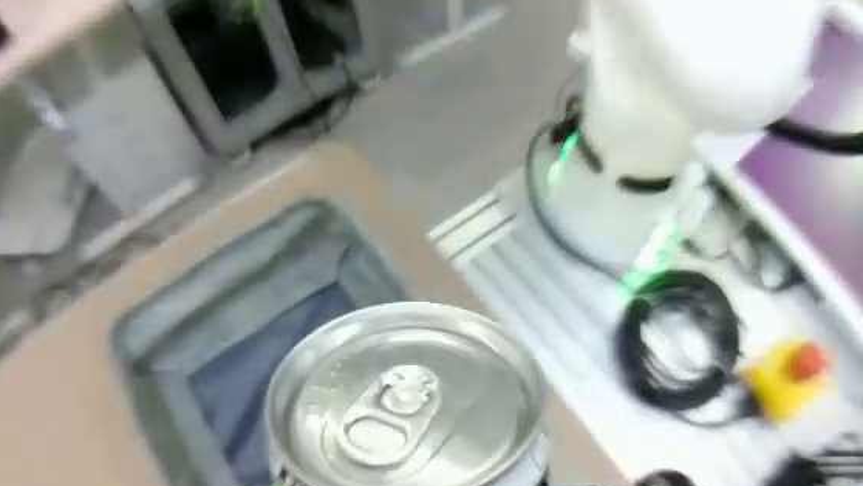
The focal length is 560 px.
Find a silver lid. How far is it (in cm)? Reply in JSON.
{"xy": [404, 404], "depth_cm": 11.2}
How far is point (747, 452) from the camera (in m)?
0.494
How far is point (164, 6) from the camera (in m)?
1.174
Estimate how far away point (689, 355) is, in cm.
54.3
